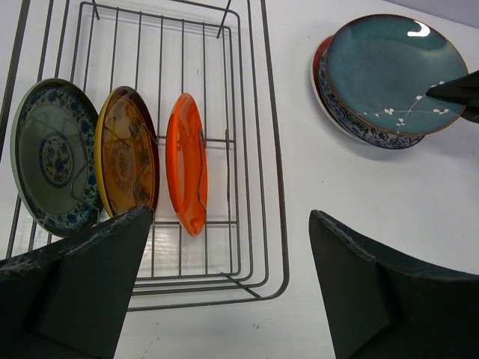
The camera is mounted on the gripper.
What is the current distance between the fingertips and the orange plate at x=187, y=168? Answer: approx. 15 cm
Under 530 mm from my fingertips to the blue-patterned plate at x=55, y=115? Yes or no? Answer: yes
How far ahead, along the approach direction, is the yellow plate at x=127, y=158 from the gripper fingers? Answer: approx. 13 cm
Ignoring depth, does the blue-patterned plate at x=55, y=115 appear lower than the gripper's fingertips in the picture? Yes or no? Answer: no
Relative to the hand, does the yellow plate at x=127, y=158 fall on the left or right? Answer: left
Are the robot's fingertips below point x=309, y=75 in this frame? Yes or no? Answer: yes
